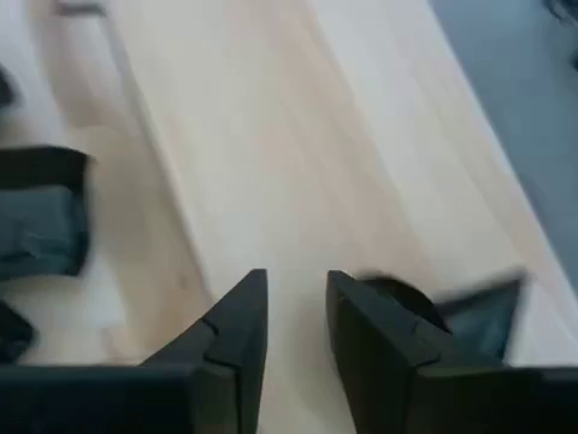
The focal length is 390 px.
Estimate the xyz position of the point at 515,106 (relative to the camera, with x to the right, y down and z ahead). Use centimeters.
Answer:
(106.3, -51.9, 190.3)

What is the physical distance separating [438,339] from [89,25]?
1.250 feet

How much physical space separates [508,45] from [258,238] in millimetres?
2309

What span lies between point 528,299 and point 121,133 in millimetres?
308

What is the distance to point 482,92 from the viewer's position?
6.051 feet

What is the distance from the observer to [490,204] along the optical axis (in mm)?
230

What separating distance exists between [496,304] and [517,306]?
1.1cm

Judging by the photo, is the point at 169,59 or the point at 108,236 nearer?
the point at 169,59

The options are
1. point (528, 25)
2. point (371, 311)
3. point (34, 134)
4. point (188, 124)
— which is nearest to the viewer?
point (371, 311)

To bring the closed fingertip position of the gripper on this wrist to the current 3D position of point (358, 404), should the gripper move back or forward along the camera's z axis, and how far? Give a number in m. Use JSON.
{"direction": "back", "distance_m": 0.026}

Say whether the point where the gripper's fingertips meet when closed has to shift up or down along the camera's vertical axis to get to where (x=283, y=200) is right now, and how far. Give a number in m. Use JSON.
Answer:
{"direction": "up", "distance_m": 0.026}

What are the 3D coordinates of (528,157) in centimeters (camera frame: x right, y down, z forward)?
(107.7, -27.0, 183.5)

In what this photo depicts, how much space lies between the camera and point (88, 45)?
0.325m

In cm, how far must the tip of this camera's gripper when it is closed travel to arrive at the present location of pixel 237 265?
5.9

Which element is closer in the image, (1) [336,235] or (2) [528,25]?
(1) [336,235]

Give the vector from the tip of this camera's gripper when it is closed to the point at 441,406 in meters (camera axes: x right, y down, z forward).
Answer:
(0.017, 0.007, -0.056)

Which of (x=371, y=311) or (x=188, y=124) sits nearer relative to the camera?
(x=371, y=311)

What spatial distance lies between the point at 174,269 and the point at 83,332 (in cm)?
7.7

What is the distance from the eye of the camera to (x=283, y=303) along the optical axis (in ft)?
0.550

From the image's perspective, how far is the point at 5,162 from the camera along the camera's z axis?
9.35 inches

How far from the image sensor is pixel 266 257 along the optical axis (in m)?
0.170

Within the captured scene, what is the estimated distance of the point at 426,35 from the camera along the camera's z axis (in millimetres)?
249

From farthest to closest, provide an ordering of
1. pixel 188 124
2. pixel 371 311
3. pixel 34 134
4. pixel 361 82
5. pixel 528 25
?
pixel 528 25 > pixel 34 134 > pixel 361 82 > pixel 188 124 > pixel 371 311

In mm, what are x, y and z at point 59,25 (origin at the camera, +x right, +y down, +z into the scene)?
(-197, -164, 319)

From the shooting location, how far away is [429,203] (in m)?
0.213

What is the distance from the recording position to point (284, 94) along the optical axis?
0.195 metres

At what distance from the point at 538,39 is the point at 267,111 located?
2.483m
